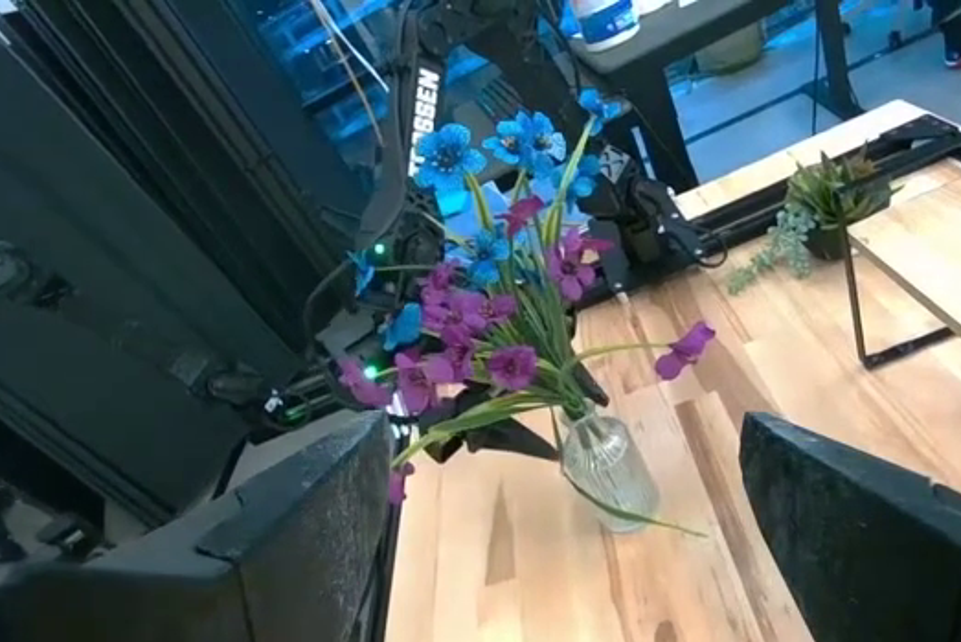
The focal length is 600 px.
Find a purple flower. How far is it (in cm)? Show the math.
Position in the image: (684, 352)
Edge pixels: (657, 373), (712, 329)
Size in the image = √((712 − 657)² + (373 − 329)²) = 70 px
Real size ≈ 3.4 cm
Distance = focal length × real size ÷ size in the image = 600 × 3.4 ÷ 70 = 29.1 cm
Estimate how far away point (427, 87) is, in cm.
49.8
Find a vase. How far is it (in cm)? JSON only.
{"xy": [603, 462], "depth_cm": 46.5}
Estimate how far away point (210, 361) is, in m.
0.803
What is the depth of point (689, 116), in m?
3.099
